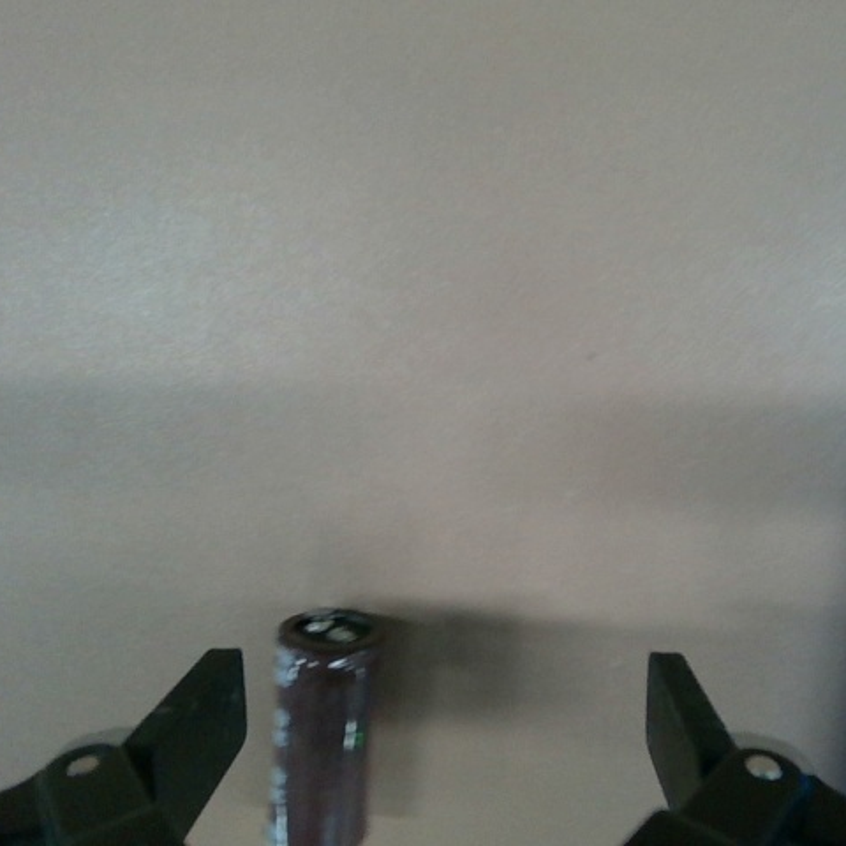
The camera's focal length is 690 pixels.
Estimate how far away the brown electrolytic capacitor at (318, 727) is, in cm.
18.2
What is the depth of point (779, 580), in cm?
19.6
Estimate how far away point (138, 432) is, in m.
0.20
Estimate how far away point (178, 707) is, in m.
0.12
